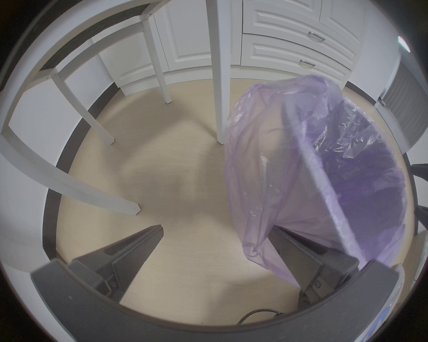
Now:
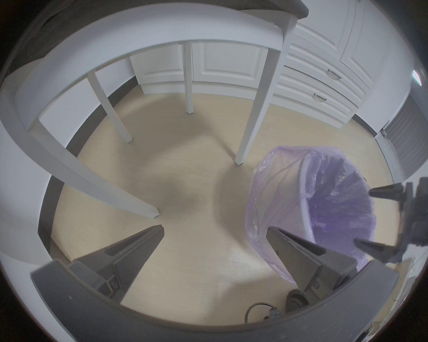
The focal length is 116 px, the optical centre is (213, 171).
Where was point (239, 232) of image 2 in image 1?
[231, 222]
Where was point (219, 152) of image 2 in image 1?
[200, 134]
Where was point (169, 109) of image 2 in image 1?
[148, 103]
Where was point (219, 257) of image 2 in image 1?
[209, 253]
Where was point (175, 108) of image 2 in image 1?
[154, 101]
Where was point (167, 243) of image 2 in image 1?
hidden
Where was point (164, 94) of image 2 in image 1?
[144, 91]
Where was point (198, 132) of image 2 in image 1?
[177, 118]
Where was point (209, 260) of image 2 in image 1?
[198, 258]
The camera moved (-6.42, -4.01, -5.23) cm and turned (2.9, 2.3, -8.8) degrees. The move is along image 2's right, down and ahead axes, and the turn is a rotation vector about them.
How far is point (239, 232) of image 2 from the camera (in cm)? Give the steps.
In image 1: (231, 222)
Lens distortion: too large to triangulate
Depth by eye ≈ 30.9 cm
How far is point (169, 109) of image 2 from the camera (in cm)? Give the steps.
In image 1: (148, 103)
Lens distortion: too large to triangulate
Depth by eye ≈ 56.9 cm
